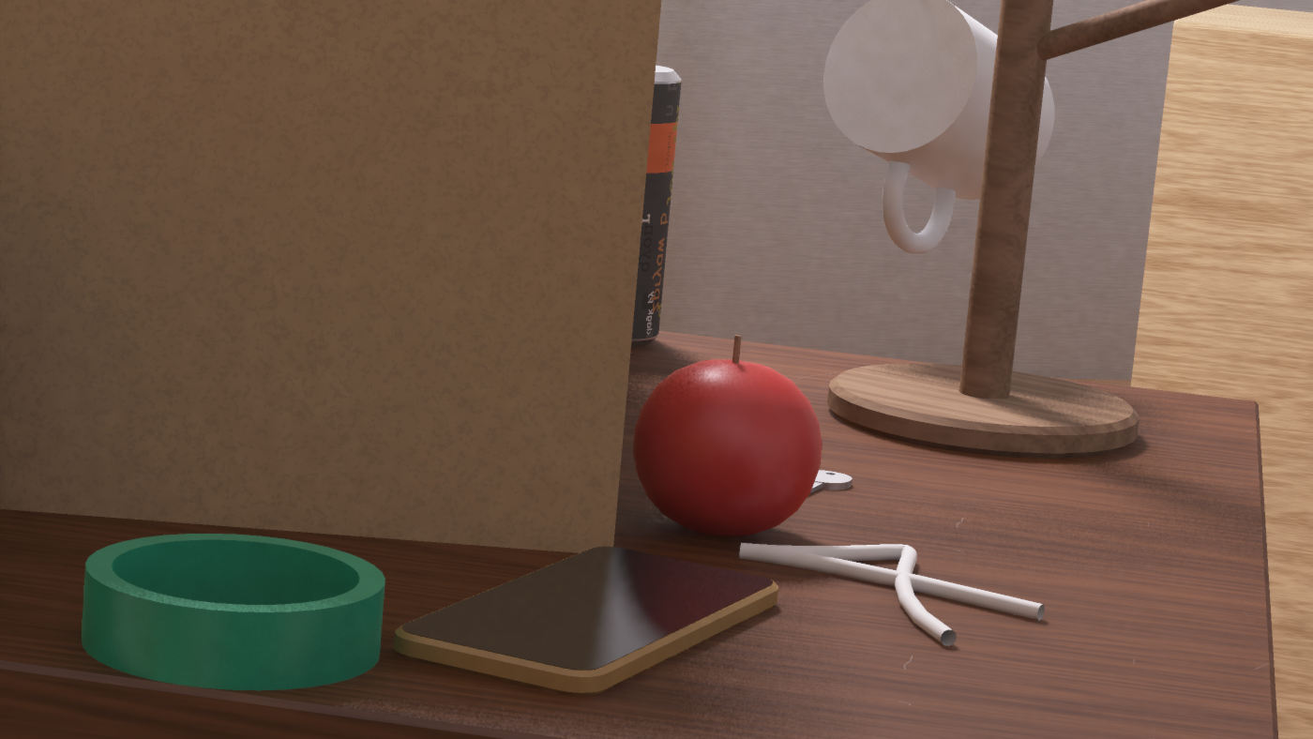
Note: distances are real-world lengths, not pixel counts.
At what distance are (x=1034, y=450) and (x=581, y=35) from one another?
358mm

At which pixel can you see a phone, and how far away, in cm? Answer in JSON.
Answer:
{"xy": [586, 620], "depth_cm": 102.0}

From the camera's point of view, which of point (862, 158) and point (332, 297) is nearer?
point (332, 297)

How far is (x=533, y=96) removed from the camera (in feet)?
3.63

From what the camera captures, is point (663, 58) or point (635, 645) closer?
point (635, 645)

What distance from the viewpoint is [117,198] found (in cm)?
110.8

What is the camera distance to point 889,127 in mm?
1487

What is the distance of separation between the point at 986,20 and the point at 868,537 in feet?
12.10

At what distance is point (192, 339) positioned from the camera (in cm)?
111.8

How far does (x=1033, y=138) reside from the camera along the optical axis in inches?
55.21

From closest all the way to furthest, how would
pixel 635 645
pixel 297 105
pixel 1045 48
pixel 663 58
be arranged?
pixel 635 645 → pixel 297 105 → pixel 1045 48 → pixel 663 58

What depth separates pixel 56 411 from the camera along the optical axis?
1.12 metres

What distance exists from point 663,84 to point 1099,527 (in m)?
0.37

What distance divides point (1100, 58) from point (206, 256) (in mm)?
3899

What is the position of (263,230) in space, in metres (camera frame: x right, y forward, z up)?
(-0.137, 1.112, 0.049)

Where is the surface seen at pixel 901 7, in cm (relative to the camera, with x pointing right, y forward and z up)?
(11.5, 149.5, 17.0)

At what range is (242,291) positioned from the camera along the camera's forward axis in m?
1.12

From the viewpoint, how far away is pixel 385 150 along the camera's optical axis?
1.11 metres
